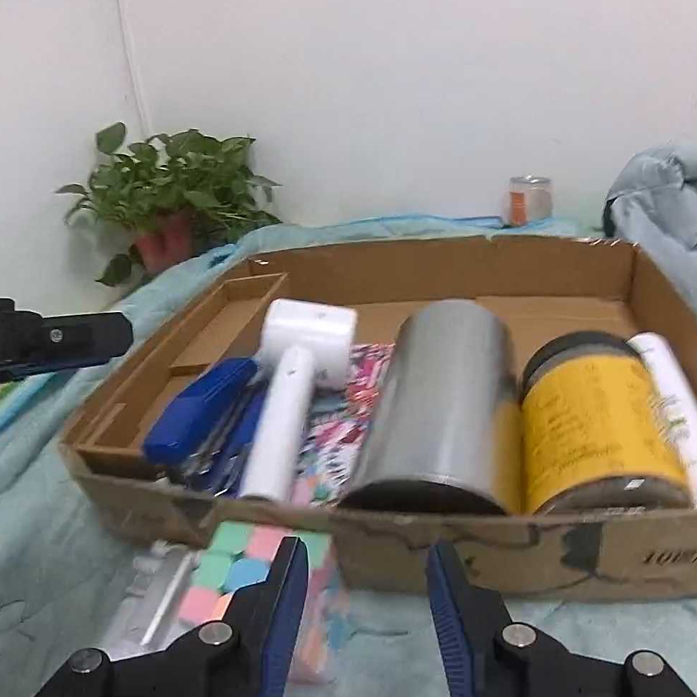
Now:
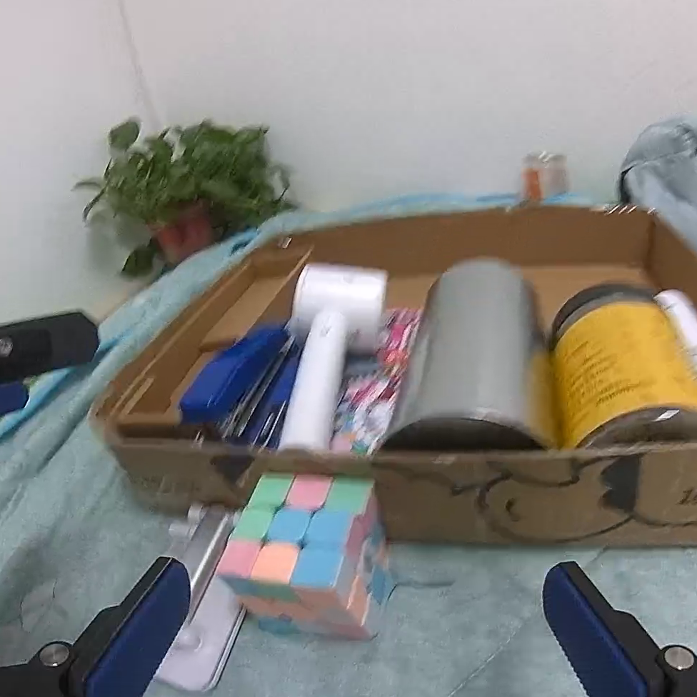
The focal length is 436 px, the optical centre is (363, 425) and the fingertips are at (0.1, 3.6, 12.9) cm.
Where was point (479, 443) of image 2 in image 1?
[438, 506]
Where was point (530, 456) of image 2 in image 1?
[489, 520]
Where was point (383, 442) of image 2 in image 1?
[342, 495]
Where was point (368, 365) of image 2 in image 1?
[335, 402]
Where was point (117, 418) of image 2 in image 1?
[83, 447]
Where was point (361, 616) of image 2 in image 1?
[318, 664]
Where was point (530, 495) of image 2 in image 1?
[489, 554]
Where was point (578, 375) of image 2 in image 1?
[544, 434]
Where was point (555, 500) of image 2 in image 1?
[515, 559]
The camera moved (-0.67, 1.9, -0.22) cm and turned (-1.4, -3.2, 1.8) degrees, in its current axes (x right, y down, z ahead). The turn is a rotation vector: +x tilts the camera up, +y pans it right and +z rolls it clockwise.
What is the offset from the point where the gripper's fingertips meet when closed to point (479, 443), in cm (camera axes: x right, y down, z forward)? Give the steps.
Match in image 1: (438, 506)
Lens distortion: small
Corrected for the turn = (438, 506) rotated by (1.4, 3.2, -1.8) degrees = (465, 493)
Shift in y = 493 - 443 = 50 px
Pixels from centre = 493 - 425 = 68 px
Depth = (focal length · move down - pixels from centre · move ahead) / shift = (436 · 1.9 - 68 · (-0.22)) / 50 = (828.4 - (-14.96)) / 50 = 843.36 / 50 = 16.9 cm
Right of the camera = (x - centre x) · depth / focal length = (479 - 363) · 16.9 / 436 = 4.5 cm
Down from the camera = (y - centre y) · depth / focal length = (443 - 425) · 16.9 / 436 = 0.7 cm
Offset = (right, down, depth) - fingertips = (4.5, 0.7, 16.9) - (0.1, 3.6, 12.9) = (4.4, -2.9, 4.0) cm
Between the fingers? no
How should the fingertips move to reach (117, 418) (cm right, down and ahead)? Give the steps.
Match in image 1: (83, 447)
Lens distortion: too large to triangulate
Depth by eye ≈ 26.8 cm
Right of the camera ≈ -17.1 cm
Down from the camera ≈ -0.5 cm
Offset = (right, down, depth) - fingertips = (-17.1, -0.5, 26.8) - (0.1, 3.6, 12.9) = (-17.2, -4.1, 13.9) cm
Between the fingers? no
